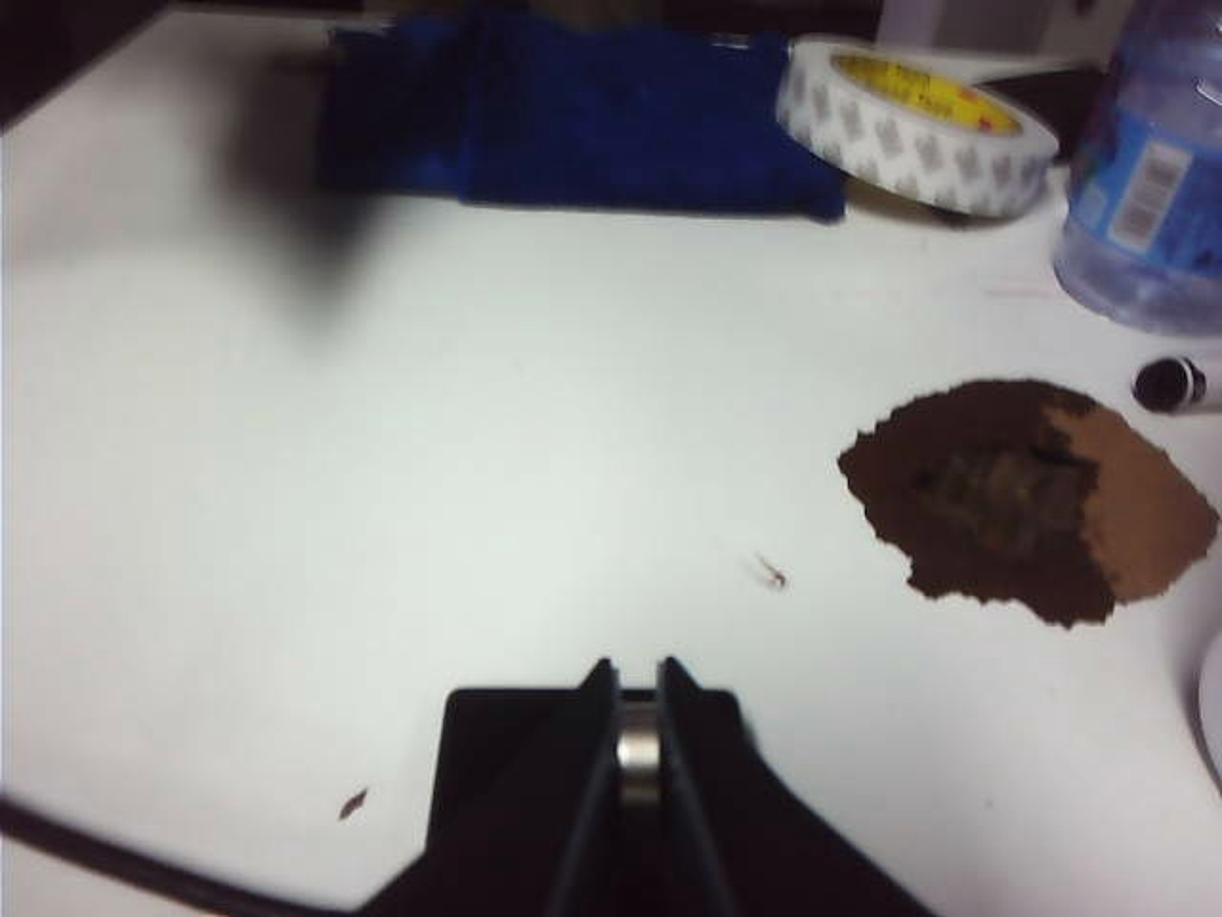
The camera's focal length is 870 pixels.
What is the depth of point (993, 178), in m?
0.336
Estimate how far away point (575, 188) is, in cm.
32.2
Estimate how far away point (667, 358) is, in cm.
25.6
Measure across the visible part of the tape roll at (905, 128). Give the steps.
True size ≈ 11.3 cm
Edge pixels: (783, 81), (1041, 182)
Size in pixels = √((1041 - 783)² + (182 - 81)²) = 277 px
